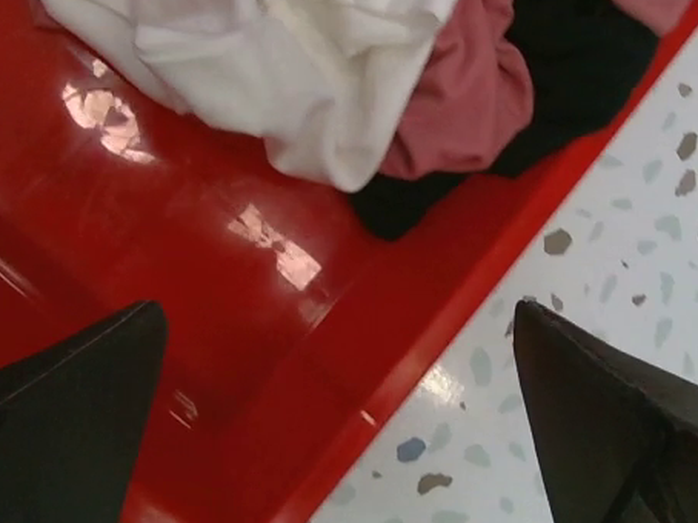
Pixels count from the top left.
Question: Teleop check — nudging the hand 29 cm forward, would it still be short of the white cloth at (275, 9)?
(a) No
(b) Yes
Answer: a

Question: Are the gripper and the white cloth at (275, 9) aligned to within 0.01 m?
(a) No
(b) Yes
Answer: a

